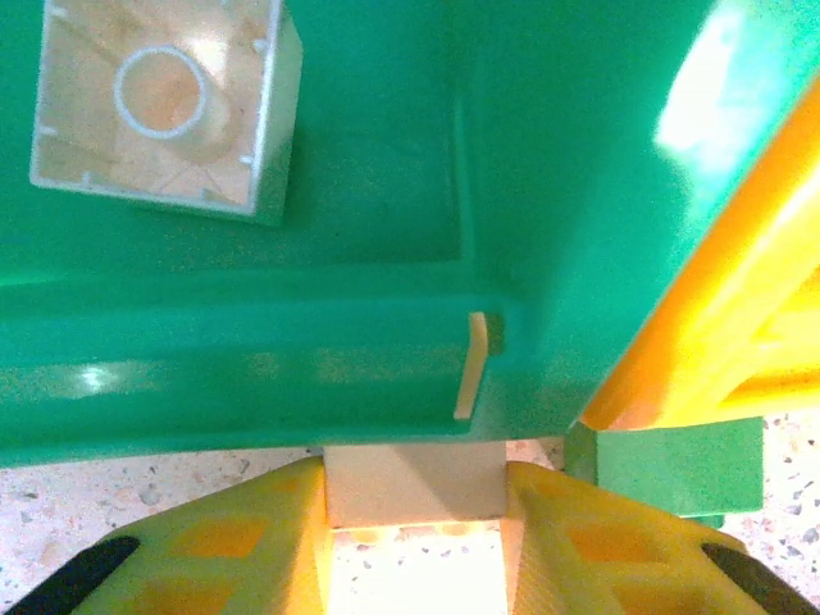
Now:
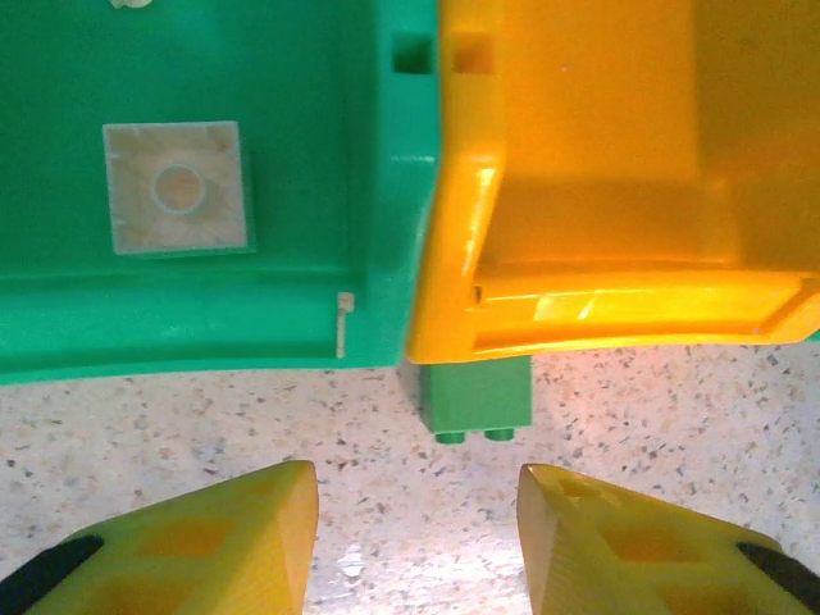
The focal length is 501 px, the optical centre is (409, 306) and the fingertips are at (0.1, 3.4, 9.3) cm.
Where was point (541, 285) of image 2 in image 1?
out of view
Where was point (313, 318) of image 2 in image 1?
[417, 352]
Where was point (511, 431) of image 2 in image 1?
[722, 518]
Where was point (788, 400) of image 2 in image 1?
out of view
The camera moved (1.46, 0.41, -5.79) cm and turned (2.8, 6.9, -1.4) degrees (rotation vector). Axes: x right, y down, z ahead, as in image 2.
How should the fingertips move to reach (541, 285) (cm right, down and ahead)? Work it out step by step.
In image 1: out of view, so can't triangulate
Depth by eye ≈ 11.6 cm
Right of the camera = (x - centre x) × depth / focal length = (541 - 409) × 11.6 / 501 = 3.1 cm
Down from the camera = (y - centre y) × depth / focal length = (285 - 306) × 11.6 / 501 = -0.5 cm
Offset = (right, down, depth) - fingertips = (3.1, -0.5, 11.6) - (0.1, 3.4, 9.3) = (3.0, -3.9, 2.3) cm
If I closed now, would that point be between the fingertips? no
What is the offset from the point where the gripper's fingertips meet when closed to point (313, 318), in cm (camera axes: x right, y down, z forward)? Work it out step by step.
In image 1: (417, 352)
Lens distortion: small
Without the rotation = (417, 352) rotated by (-2.8, -6.9, 1.4) degrees = (355, 377)
Shift in y = 377 - 318 = 59 px
Pixels from centre = 377 - 306 = 71 px
Depth = (focal length × move down - pixels from centre × move ahead) / shift = (501 × 0.41 - 71 × (-5.79)) / 59 = (205.41 - (-411.09)) / 59 = 616.5 / 59 = 10.4 cm
Right of the camera = (x - centre x) × depth / focal length = (313 - 409) × 10.4 / 501 = -2.0 cm
Down from the camera = (y - centre y) × depth / focal length = (318 - 306) × 10.4 / 501 = 0.2 cm
Offset = (right, down, depth) - fingertips = (-2.0, 0.2, 10.4) - (0.1, 3.4, 9.3) = (-2.1, -3.2, 1.1) cm
If I closed now, would that point be between the fingertips? no
